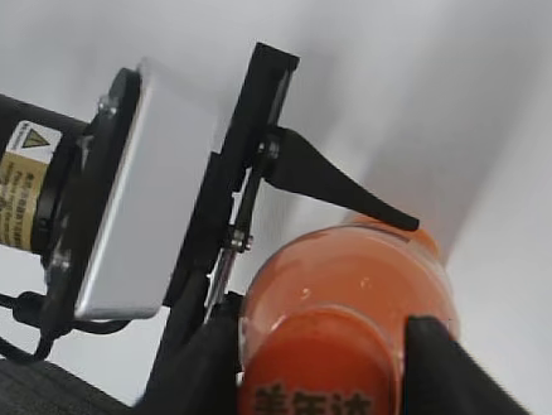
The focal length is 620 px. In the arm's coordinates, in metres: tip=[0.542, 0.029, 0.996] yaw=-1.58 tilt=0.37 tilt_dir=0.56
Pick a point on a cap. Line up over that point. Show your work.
Cap: at (322, 413)
Going straight down, the gripper lands at: (324, 366)
Gap right in the picture ≈ 0.002 m
Gap up in the picture ≈ -0.005 m
Picture right, in the arm's axes = (cos(yaw), sin(yaw)) = (cos(-1.58), sin(-1.58)) = (-0.009, -1.000)
Picture up, in the arm's axes = (-sin(yaw), cos(yaw)) = (1.000, -0.009)
Move = gap right × picture right + gap up × picture up = 0.002 × (-0.009, -1.000) + (-0.005) × (1.000, -0.009) = (-0.005, -0.002) m
Target = tip + move = (0.542, 0.029) + (-0.005, -0.002) = (0.537, 0.027) m
Length of the move = √((-0.005)² + (-0.002)²) = 0.005 m
Lined up before the move (within 0.02 m)? 0.005 < 0.02, so yes
